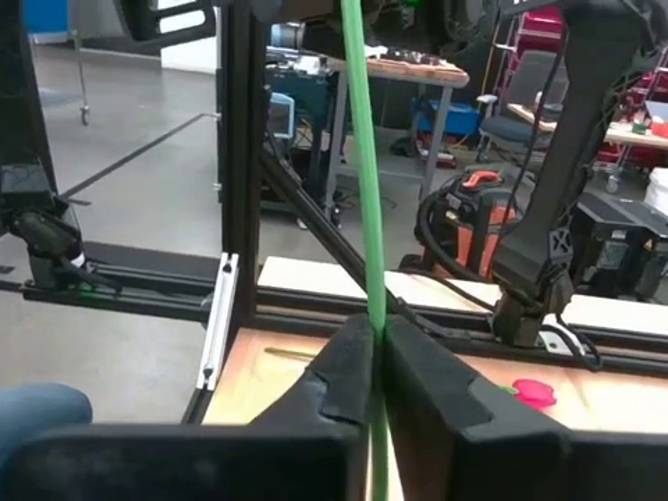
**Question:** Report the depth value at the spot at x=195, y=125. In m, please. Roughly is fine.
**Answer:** 4.4

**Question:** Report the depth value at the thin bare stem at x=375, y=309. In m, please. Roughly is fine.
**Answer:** 0.1

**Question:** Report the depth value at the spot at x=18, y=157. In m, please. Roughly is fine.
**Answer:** 0.5

